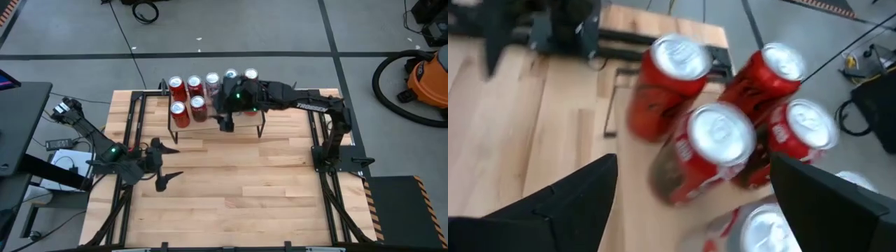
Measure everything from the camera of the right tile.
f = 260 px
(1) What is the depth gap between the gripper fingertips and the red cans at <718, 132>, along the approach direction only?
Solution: Roughly 3 in.
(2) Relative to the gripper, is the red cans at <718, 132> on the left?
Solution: No.
